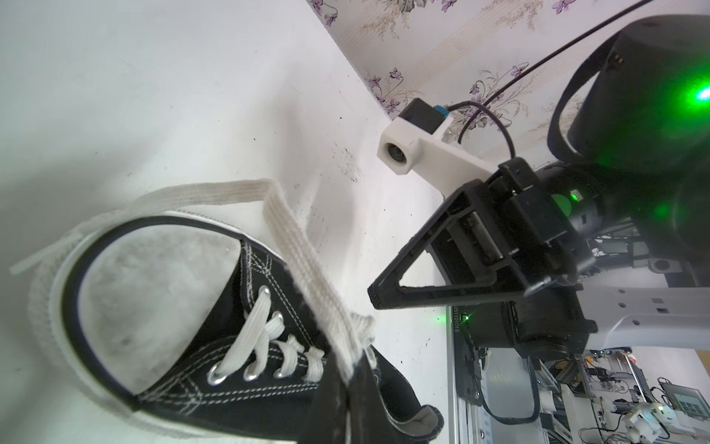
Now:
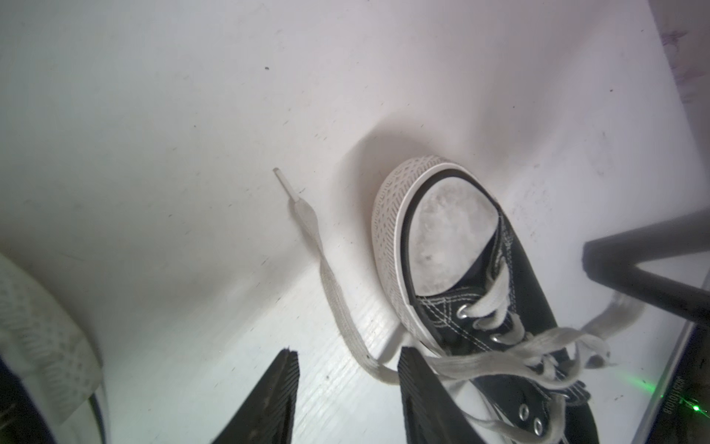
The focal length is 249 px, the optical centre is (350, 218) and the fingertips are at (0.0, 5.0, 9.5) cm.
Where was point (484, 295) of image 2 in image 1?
[234, 341]
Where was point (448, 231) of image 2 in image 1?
[151, 294]
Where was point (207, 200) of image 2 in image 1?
out of view
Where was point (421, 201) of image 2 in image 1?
[87, 274]
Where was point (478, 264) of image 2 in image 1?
[224, 309]
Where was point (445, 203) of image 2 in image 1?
[135, 262]
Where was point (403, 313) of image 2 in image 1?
[137, 425]
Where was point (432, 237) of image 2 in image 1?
[122, 312]
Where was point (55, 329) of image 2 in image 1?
out of view
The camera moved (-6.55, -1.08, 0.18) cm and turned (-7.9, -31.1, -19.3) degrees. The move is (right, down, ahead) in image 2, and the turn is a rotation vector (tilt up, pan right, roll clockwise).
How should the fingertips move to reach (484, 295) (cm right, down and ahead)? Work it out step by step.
Same point in image 1: (234, 341)
Lens distortion: small
With the camera's turn undone = (234, 341) rotated by (7.9, 31.1, 19.3) degrees = (353, 273)
Shift in x = 353 - 484 = -131 px
Pixels from centre = 353 - 350 = 3 px
Depth = (focal length * move right - pixels from centre * move ahead) / shift = (249 * (-6.55) - 3 * 0.18) / (-131) = (-1630.95 - 0.54) / (-131) = -1631.49 / (-131) = 12.5 cm
Right of the camera: about 6.8 cm
Down from the camera: about 3.6 cm
Offset = (right, down, depth) - fingertips = (6.8, 3.6, 12.5) - (0.0, 5.0, 9.5) = (6.8, -1.4, 3.0) cm
Is that point where the fingertips would close? no
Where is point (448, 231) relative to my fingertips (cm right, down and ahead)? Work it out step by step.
Same point in image 1: (151, 294)
Lens distortion: small
With the camera's turn undone = (151, 294) rotated by (7.9, 31.1, 19.3) degrees = (312, 212)
Shift in x = 312 - 448 = -136 px
Pixels from centre = 312 - 350 = -38 px
Depth = (focal length * move right - pixels from centre * move ahead) / shift = (249 * (-6.55) - (-38) * 0.18) / (-136) = (-1630.95 - (-6.84)) / (-136) = -1624.11 / (-136) = 11.9 cm
Right of the camera = (x - centre x) * depth / focal length = (448 - 350) * 11.9 / 249 = 4.7 cm
Down from the camera = (y - centre y) * depth / focal length = (231 - 218) * 11.9 / 249 = 0.6 cm
Offset = (right, down, depth) - fingertips = (4.7, 0.6, 11.9) - (0.0, 5.0, 9.5) = (4.7, -4.4, 2.4) cm
Is that point where the fingertips would close? no
